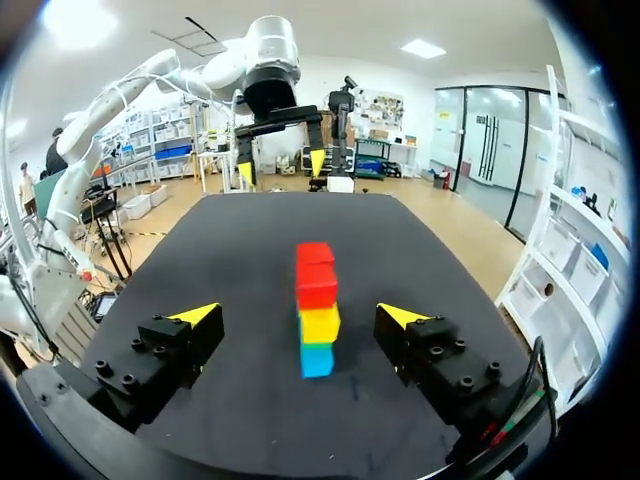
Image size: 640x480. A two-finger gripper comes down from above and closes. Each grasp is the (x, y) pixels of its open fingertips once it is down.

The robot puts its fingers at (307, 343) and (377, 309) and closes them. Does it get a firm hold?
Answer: No

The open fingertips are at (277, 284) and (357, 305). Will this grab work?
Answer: Yes

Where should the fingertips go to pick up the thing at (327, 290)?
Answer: [[284, 298], [343, 294]]

